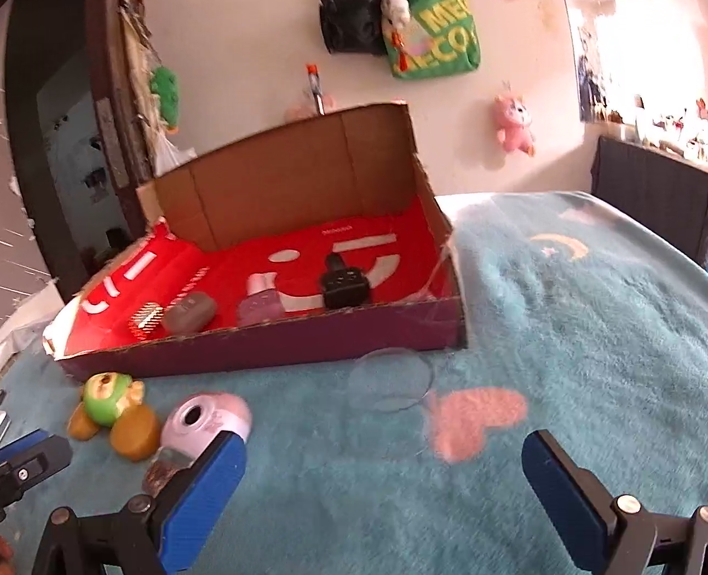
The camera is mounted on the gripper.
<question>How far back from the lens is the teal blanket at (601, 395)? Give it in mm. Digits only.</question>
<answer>126</answer>
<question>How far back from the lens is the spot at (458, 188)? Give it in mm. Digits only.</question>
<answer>1256</answer>
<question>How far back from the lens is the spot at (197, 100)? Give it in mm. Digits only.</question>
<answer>1138</answer>
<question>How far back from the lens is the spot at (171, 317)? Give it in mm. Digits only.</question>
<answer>254</answer>
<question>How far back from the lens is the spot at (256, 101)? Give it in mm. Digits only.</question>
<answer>1145</answer>
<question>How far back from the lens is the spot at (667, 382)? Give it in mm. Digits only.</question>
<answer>115</answer>
